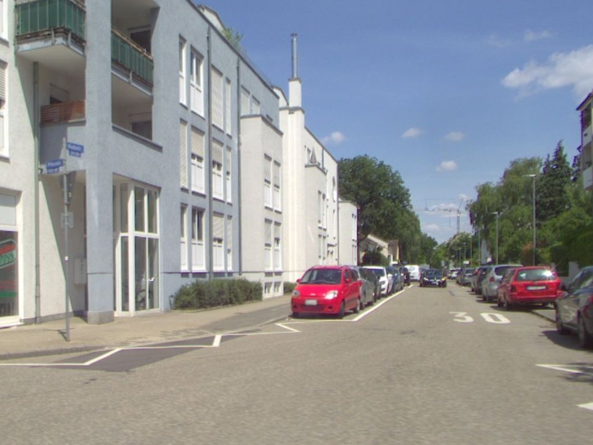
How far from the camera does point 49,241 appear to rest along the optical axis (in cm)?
1568

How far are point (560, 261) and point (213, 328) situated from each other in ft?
82.6

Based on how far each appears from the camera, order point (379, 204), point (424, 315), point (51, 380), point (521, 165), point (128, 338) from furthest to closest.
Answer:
point (521, 165)
point (379, 204)
point (424, 315)
point (128, 338)
point (51, 380)

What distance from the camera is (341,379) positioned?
8.31 metres

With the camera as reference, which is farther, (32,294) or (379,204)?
(379,204)

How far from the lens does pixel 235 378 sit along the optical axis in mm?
8403

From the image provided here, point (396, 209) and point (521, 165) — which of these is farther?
point (521, 165)

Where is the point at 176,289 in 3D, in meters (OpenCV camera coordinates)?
(-3.93, 2.10, 19.91)

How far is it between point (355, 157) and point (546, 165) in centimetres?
1904

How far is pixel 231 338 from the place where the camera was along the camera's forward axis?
44.0 ft

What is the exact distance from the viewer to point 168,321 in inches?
644

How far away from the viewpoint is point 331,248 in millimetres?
52052

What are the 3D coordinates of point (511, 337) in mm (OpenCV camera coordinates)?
(4438, 2381, 14072)

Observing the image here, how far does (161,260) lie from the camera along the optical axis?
18.9 m

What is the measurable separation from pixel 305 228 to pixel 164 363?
30.7 metres

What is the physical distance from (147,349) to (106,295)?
432 cm

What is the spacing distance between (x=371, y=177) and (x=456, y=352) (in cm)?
5844

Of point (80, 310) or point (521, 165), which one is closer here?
point (80, 310)

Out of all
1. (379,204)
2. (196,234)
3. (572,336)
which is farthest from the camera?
(379,204)

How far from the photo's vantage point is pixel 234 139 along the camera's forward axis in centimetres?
2665

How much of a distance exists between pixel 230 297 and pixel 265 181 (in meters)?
7.24

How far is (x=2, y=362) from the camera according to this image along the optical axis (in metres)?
9.89

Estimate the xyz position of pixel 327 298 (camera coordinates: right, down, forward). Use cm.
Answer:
(80, 205, 1774)
